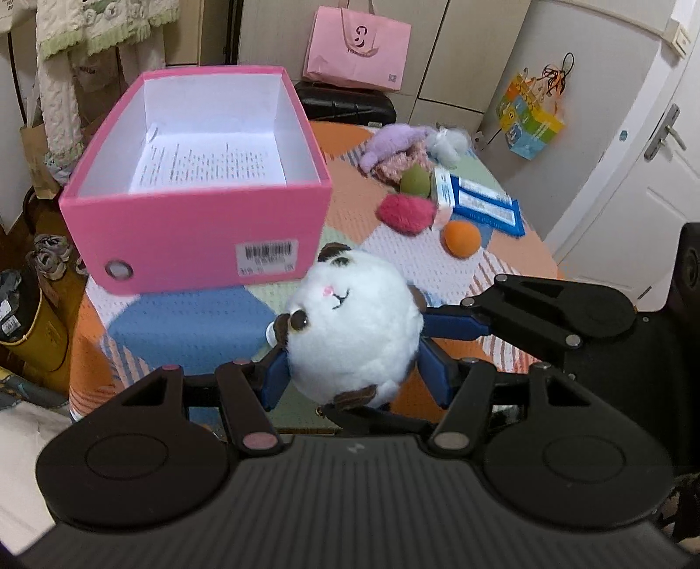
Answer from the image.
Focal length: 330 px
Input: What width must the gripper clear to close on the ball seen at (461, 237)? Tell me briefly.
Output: The ball seen at (461, 237) is roughly 4.9 cm across.
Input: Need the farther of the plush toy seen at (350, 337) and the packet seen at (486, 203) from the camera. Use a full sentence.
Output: From the camera's viewpoint, the farther of the plush toy seen at (350, 337) and the packet seen at (486, 203) is the packet.
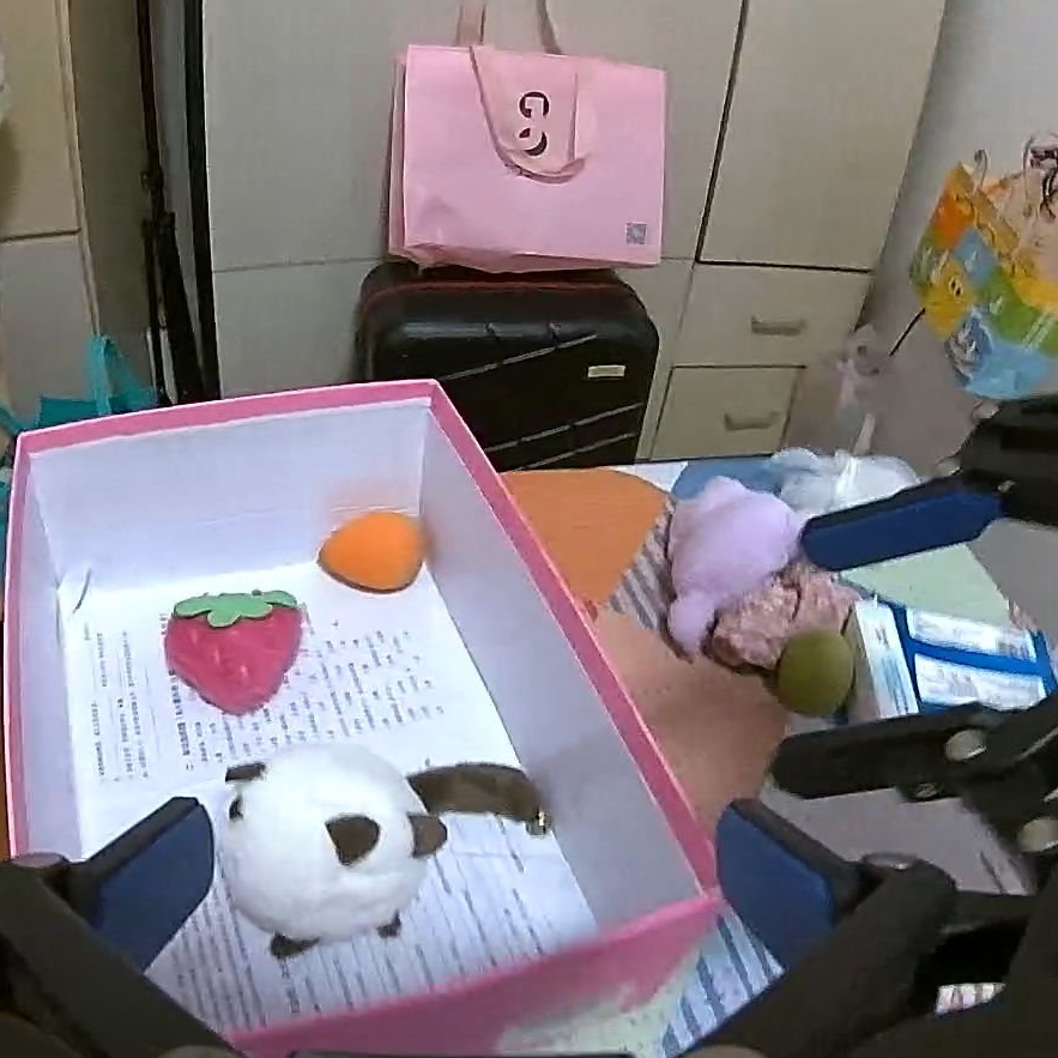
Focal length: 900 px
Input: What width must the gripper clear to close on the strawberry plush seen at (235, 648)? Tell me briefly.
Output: The strawberry plush seen at (235, 648) is roughly 6.1 cm across.
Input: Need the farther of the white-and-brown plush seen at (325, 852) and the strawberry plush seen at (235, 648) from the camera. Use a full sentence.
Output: From the camera's viewpoint, the farther of the white-and-brown plush seen at (325, 852) and the strawberry plush seen at (235, 648) is the strawberry plush.
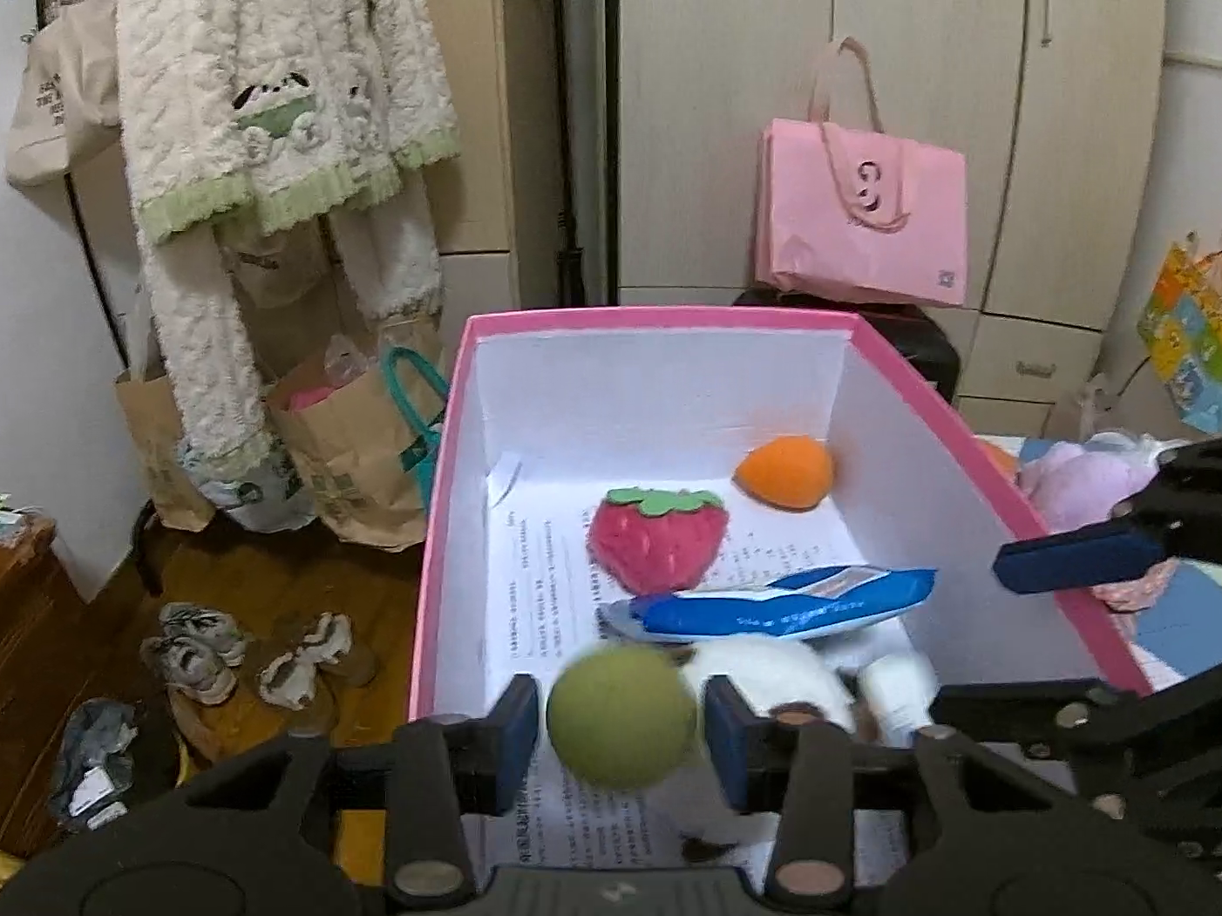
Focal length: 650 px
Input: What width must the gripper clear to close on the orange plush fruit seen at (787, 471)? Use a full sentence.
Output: The orange plush fruit seen at (787, 471) is roughly 5.0 cm across.
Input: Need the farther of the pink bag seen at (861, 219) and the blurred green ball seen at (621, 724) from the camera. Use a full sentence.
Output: From the camera's viewpoint, the farther of the pink bag seen at (861, 219) and the blurred green ball seen at (621, 724) is the pink bag.
